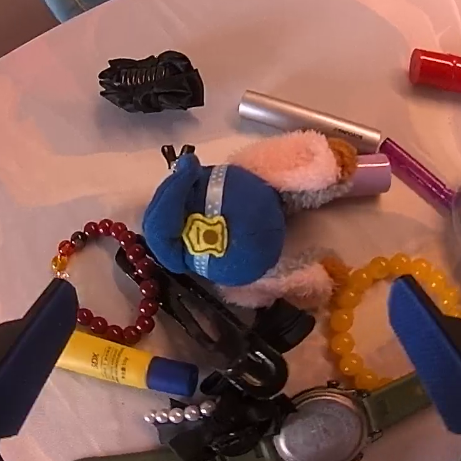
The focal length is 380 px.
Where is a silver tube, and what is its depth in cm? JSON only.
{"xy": [307, 118], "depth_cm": 21.7}
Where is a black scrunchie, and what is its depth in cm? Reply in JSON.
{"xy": [152, 82], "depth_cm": 22.6}
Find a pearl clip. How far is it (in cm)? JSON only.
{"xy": [181, 411], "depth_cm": 15.0}
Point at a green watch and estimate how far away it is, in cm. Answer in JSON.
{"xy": [317, 430], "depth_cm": 14.5}
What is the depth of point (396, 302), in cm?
10.6
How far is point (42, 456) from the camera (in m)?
0.16
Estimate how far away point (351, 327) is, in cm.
17.3
